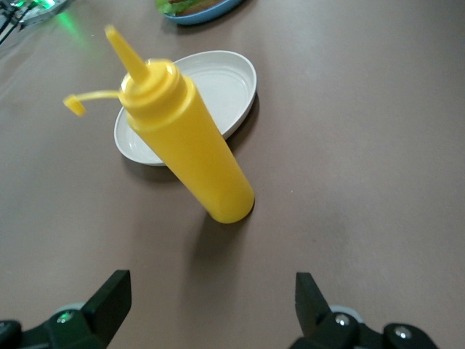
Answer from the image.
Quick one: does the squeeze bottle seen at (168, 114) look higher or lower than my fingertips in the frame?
higher
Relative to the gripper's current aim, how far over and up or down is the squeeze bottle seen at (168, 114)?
left 0.026 m and up 0.094 m
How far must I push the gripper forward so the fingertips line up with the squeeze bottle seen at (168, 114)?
about 0.006 m
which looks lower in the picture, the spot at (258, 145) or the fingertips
the fingertips
